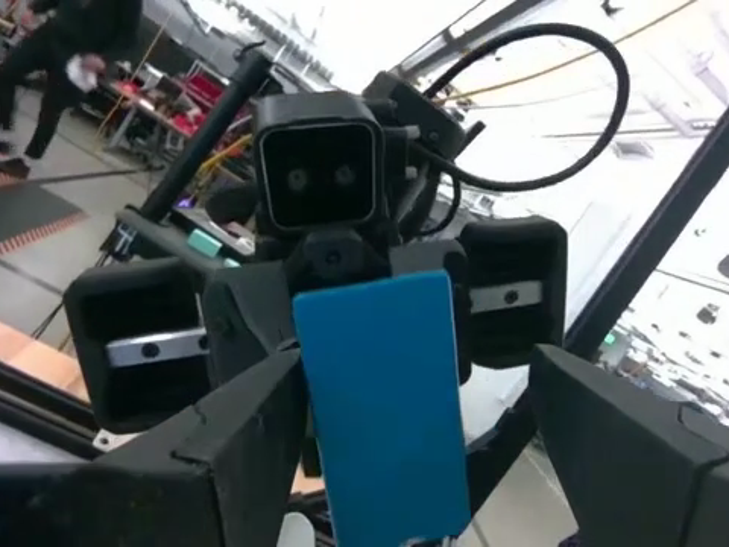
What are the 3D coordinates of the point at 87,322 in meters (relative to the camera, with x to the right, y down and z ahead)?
(-0.097, 0.017, 0.173)

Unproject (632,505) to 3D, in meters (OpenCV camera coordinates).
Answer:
(0.039, 0.033, 0.069)

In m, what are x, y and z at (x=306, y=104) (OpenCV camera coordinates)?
(-0.022, -0.065, 0.191)

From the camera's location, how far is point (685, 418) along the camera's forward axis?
0.069 m

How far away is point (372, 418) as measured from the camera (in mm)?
92

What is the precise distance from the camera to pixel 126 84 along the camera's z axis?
4905 millimetres

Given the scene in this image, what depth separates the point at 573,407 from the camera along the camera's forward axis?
84mm

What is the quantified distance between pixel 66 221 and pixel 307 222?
3.636 metres

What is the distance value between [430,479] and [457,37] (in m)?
3.343

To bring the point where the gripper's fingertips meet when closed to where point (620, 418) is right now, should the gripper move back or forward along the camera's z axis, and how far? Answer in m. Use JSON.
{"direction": "back", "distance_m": 0.038}

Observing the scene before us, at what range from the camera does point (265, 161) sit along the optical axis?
0.187m

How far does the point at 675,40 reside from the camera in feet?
8.940

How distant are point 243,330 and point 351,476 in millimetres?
77

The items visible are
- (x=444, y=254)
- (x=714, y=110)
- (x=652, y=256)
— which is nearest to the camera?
(x=444, y=254)

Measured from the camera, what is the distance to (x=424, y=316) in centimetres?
9.0

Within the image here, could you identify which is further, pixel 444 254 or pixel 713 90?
pixel 713 90

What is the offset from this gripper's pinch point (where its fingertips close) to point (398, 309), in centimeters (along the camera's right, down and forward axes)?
(-0.7, -1.4, -1.9)

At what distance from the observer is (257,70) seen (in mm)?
946

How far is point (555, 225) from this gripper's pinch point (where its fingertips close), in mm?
114

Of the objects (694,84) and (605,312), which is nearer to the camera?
(605,312)

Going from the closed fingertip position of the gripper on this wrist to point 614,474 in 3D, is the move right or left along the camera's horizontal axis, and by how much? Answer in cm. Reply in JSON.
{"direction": "right", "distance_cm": 2.5}

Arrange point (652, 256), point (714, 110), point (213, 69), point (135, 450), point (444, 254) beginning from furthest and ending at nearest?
1. point (213, 69)
2. point (714, 110)
3. point (652, 256)
4. point (444, 254)
5. point (135, 450)

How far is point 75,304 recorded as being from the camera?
169mm

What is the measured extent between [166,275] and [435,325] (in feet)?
0.401

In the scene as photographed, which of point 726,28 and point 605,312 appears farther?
point 726,28

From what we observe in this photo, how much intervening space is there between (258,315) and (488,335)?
10.0 cm

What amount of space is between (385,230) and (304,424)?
0.405 ft
